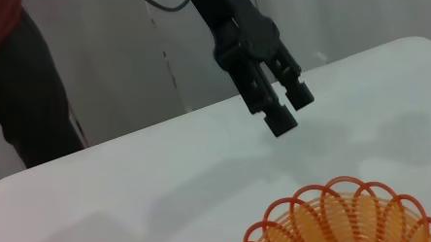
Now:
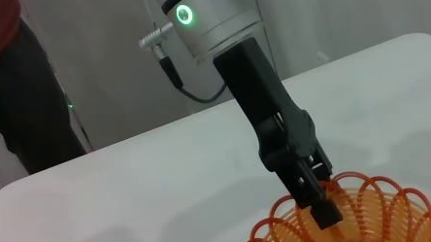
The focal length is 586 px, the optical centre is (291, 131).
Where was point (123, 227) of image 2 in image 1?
[117, 225]
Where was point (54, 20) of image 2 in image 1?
[52, 12]
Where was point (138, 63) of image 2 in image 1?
[135, 58]
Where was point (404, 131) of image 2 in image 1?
[400, 136]
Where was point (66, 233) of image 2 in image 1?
[59, 229]
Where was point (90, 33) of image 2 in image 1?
[88, 26]
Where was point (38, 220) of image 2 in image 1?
[31, 215]
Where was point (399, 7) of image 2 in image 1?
[398, 10]
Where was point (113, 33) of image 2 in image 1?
[111, 27]
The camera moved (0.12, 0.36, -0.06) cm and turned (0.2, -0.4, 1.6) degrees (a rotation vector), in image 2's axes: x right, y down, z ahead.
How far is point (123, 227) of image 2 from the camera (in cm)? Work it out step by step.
In image 1: (117, 225)
Lens distortion: small
With the camera's turn undone = (117, 225) rotated by (-0.2, 0.4, -1.6) degrees = (124, 232)
Parallax in y = 232 - 227 = 5 px, too small to triangulate
Estimated depth ≈ 52.3 cm
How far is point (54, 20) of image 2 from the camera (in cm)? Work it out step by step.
In image 1: (52, 12)
Lens distortion: small
With the camera's turn undone = (52, 12) rotated by (-0.2, 0.4, -1.6) degrees = (54, 21)
Parallax in y = 21 - 20 = 1 px, too small to triangulate
Estimated depth ≈ 161.0 cm
